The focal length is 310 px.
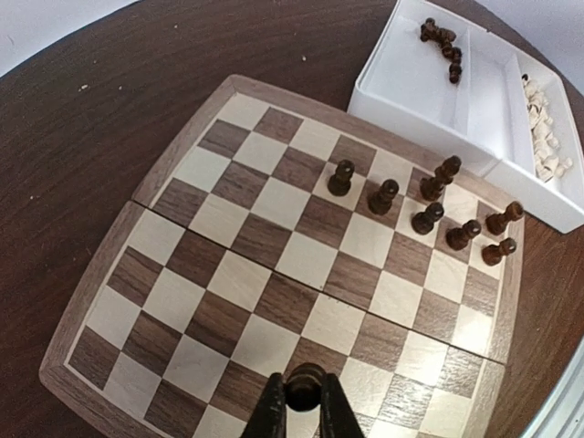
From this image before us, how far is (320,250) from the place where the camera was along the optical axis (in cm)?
18.9

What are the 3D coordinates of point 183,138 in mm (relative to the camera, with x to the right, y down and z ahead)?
(-88, -67, 213)

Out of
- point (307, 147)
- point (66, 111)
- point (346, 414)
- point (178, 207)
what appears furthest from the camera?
point (66, 111)

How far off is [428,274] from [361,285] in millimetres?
48

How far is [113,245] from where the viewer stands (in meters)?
0.176

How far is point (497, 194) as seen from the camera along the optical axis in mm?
223

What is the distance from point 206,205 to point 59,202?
0.148 m

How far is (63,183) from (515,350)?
0.412 metres

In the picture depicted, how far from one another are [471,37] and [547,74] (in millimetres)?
133

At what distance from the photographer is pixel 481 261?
197 mm

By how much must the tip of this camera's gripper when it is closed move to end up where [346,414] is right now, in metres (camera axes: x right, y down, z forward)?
(0.010, -0.007, -0.027)

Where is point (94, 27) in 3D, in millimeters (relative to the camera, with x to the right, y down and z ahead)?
(-303, -294, 314)

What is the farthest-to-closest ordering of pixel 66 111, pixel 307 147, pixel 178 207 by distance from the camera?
pixel 66 111, pixel 307 147, pixel 178 207

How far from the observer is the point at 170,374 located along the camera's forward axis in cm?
15.1

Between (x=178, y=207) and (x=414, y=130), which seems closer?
(x=178, y=207)

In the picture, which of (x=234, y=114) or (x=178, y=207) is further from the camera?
(x=234, y=114)

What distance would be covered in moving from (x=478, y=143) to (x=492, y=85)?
0.188 metres

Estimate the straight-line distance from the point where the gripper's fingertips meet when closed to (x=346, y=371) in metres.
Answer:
0.078

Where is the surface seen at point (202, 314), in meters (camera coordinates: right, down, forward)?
(-0.057, 0.050, 0.167)

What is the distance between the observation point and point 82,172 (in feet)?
0.727

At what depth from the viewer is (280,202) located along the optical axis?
0.199 metres

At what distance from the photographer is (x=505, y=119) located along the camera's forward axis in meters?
0.295

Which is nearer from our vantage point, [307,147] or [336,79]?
[307,147]

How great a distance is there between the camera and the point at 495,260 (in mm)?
189

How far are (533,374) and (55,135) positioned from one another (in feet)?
1.643

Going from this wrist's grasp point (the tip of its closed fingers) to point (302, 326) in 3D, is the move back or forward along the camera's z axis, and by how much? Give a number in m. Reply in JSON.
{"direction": "forward", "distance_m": 0.077}

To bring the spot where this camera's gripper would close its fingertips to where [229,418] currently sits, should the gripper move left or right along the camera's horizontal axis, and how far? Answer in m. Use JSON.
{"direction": "left", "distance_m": 0.041}
